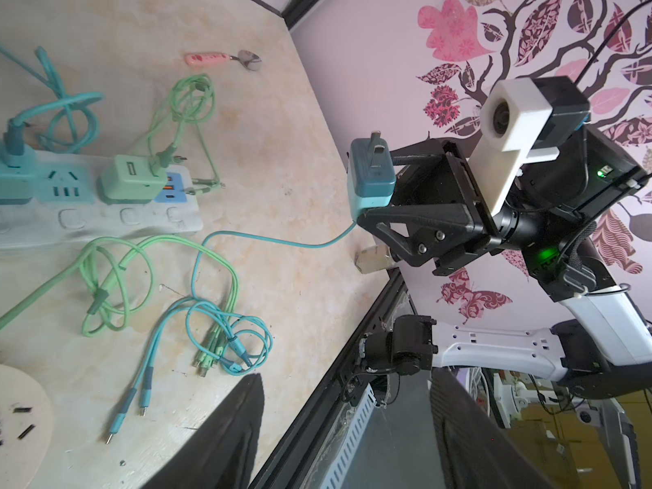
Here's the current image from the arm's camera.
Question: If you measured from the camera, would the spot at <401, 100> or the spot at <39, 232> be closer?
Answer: The spot at <39, 232>

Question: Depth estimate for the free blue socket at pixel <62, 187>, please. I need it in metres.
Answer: 0.247 metres

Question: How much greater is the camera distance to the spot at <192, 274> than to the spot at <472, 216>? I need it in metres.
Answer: 0.154 metres

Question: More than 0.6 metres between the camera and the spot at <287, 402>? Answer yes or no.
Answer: No

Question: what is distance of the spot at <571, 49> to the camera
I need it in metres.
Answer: 0.514 metres

